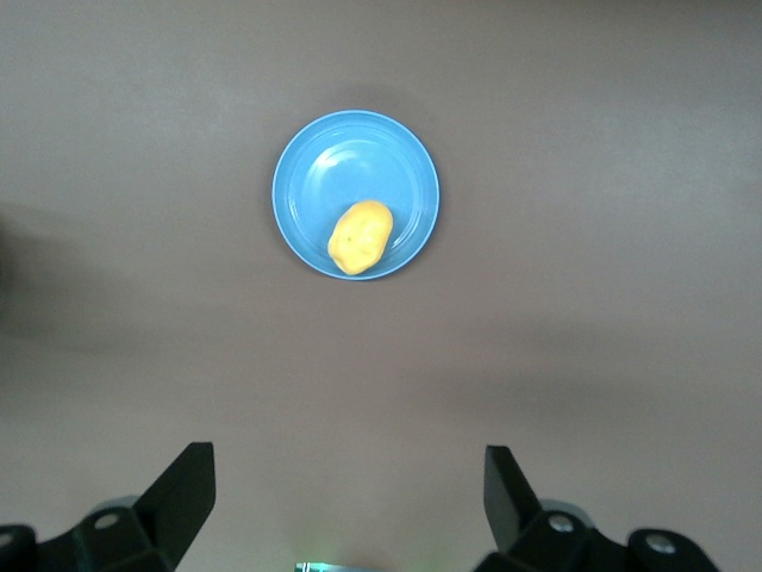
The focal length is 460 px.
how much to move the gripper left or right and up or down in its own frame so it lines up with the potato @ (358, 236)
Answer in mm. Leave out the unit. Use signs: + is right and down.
[-14, -75]

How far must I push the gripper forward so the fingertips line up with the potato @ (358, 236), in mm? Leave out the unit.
379

